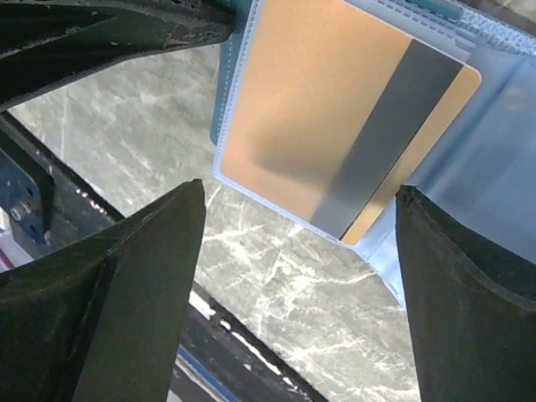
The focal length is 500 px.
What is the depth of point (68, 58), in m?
0.127
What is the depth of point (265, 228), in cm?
21.2
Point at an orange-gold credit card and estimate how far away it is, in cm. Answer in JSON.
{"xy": [352, 98], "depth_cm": 13.1}
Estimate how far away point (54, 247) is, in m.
0.345
